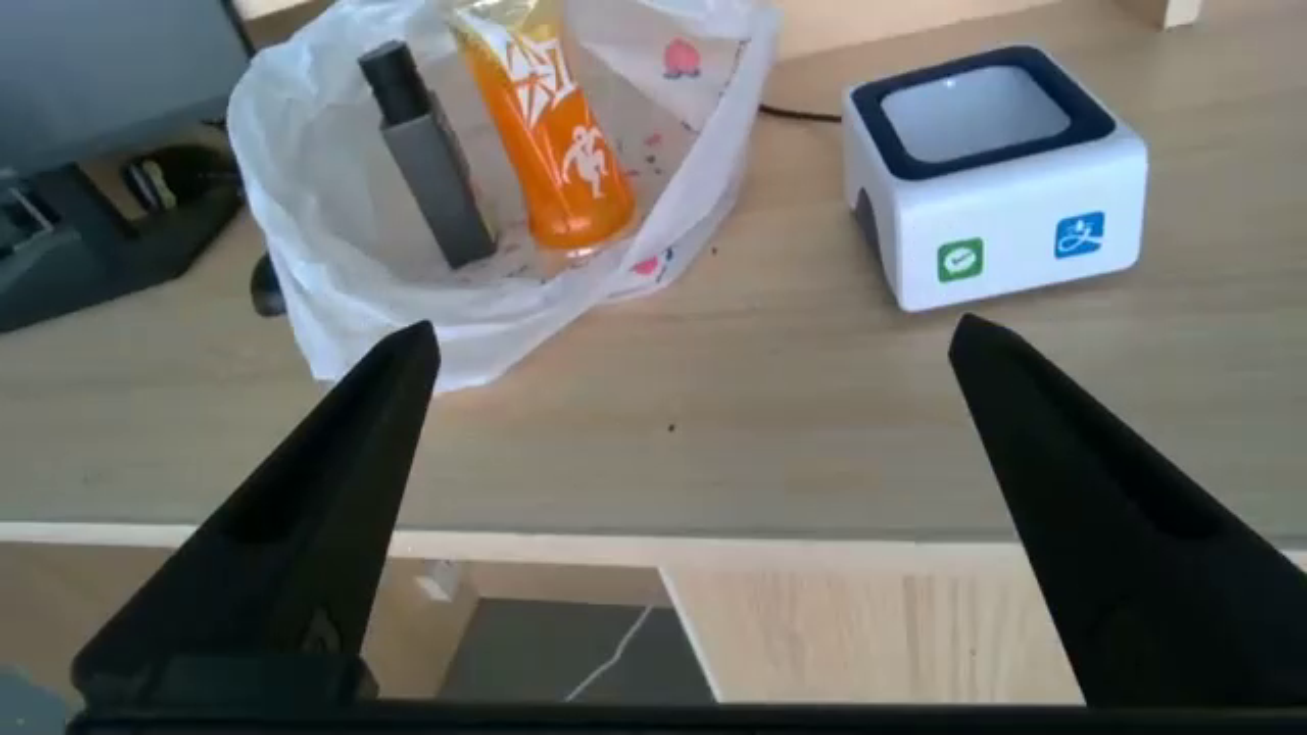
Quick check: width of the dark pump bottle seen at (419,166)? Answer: 37mm
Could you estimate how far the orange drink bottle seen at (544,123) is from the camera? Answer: 355mm
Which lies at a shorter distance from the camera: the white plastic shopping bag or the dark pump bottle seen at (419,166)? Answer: the white plastic shopping bag
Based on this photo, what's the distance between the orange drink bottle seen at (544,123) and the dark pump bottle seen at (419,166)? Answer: 113mm
